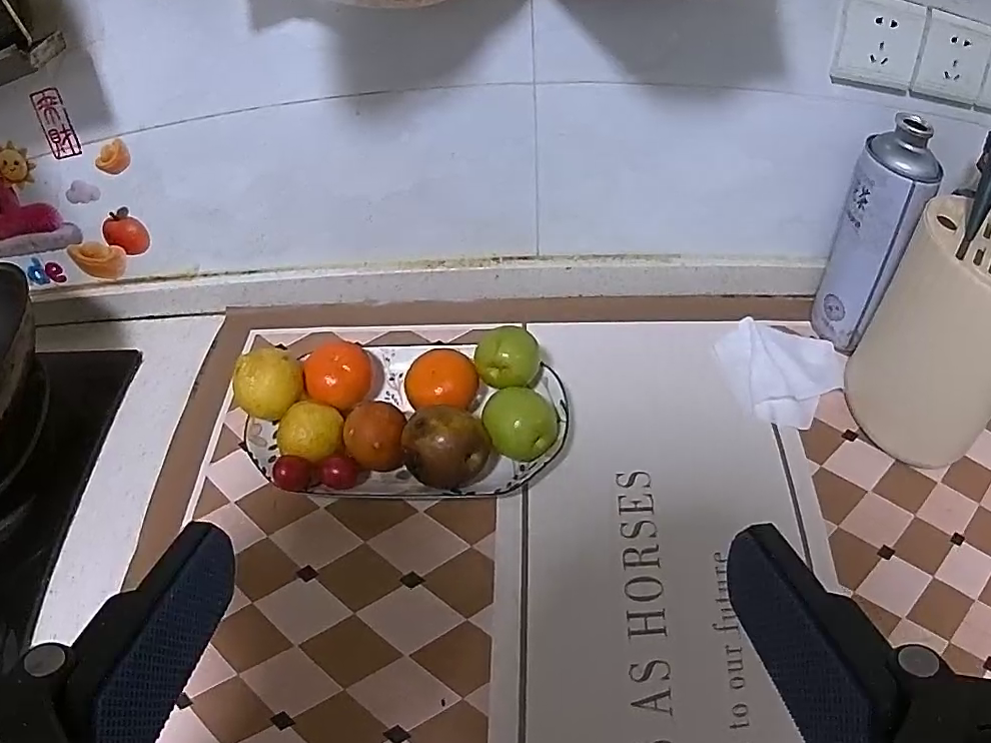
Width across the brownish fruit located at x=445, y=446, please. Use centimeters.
About 6.4 centimeters

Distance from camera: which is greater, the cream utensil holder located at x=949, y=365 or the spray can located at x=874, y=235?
The spray can

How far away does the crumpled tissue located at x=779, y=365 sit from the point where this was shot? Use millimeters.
About 537 millimeters

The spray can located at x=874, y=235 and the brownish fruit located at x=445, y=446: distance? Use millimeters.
About 416 millimeters

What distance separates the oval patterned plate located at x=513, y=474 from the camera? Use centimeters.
About 48.1 centimeters

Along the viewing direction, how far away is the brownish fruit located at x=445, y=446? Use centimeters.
About 44.3 centimeters

